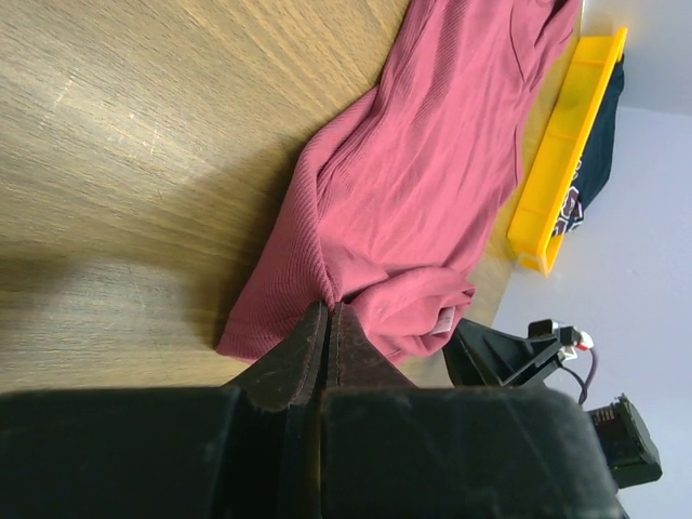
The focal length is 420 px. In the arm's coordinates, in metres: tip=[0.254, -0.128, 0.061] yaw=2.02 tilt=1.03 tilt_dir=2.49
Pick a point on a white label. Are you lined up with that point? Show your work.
White label: pixel (446, 321)
Going straight down, the gripper lands at: (282, 292)
Gap right in the picture: about 0.242 m
Gap up in the picture: about -0.166 m
Picture right, in the arm's axes = (cos(yaw), sin(yaw)) = (cos(2.02), sin(2.02)) = (-0.434, 0.901)
Picture up, in the arm's axes = (-sin(yaw), cos(yaw)) = (-0.901, -0.434)
Move = gap right * picture right + gap up * picture up = 0.242 * (-0.434, 0.901) + (-0.166) * (-0.901, -0.434) = (0.045, 0.290) m
Goal = tip + move = (0.254, -0.128) + (0.045, 0.290) = (0.299, 0.162) m
Length of the move = sqrt(0.045^2 + 0.290^2) = 0.293 m
Lined up (within 0.02 m)? 0.293 >= 0.02, so no
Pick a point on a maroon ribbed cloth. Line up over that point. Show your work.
Maroon ribbed cloth: pixel (400, 188)
Going straight down, the gripper lands at: (282, 292)
Gap right in the picture: about 0.142 m
Gap up in the picture: about -0.002 m
Picture right, in the arm's axes = (cos(yaw), sin(yaw)) = (cos(2.02), sin(2.02)) = (-0.434, 0.901)
Picture up, in the arm's axes = (-sin(yaw), cos(yaw)) = (-0.901, -0.434)
Move = gap right * picture right + gap up * picture up = 0.142 * (-0.434, 0.901) + (-0.002) * (-0.901, -0.434) = (-0.060, 0.129) m
Goal = tip + move = (0.254, -0.128) + (-0.060, 0.129) = (0.194, 0.001) m
Length of the move = sqrt((-0.060)^2 + 0.129^2) = 0.142 m
Lined up before the move (within 0.02 m)? 0.142 >= 0.02, so no
